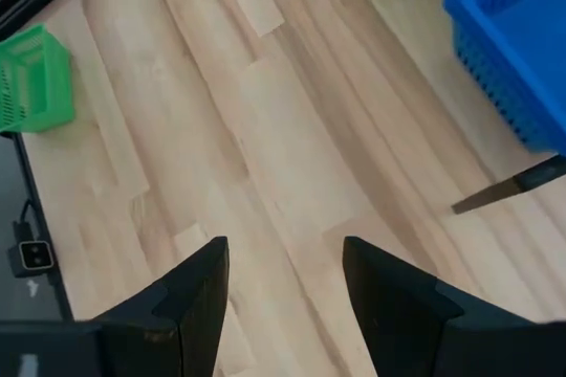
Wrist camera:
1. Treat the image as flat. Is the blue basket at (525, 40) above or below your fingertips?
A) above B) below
A)
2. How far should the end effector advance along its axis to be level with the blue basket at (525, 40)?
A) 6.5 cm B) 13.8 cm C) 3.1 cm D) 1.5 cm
B)
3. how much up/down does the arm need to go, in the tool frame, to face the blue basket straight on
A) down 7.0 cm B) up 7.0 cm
B)
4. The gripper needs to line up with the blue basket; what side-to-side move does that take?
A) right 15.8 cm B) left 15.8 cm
A)
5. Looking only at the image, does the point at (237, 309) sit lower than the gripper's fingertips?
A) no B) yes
B)
